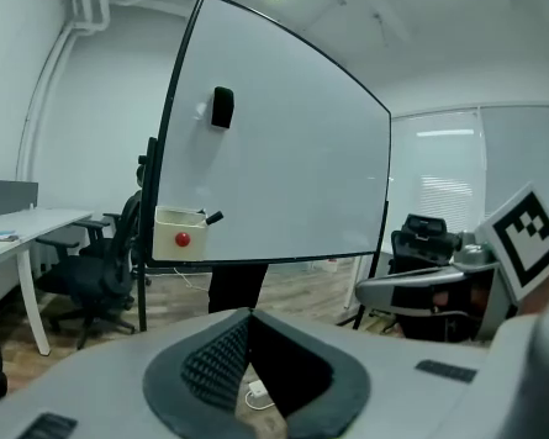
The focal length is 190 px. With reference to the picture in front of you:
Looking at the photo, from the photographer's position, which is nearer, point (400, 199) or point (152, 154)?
point (152, 154)

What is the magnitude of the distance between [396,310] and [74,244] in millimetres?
1206

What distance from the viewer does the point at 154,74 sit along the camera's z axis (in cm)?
154.8

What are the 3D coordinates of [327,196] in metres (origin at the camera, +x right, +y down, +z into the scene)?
(0.214, -0.091, 0.746)

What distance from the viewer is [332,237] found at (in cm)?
80.2

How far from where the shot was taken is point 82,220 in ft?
3.48

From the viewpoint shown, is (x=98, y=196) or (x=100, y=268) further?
(x=98, y=196)

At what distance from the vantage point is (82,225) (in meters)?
0.98

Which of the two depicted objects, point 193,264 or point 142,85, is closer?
point 193,264

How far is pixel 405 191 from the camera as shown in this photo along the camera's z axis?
2.15m

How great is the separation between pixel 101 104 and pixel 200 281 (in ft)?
7.69

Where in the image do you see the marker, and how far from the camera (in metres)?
[212, 221], 0.389 metres

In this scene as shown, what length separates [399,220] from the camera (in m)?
2.21

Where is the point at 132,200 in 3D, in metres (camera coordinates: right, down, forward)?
(-0.827, -0.114, 0.904)

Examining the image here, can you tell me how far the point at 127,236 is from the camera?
36.49 inches

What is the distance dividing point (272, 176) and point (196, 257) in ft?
1.11

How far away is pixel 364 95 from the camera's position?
33.34 inches

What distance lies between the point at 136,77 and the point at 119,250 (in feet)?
6.48
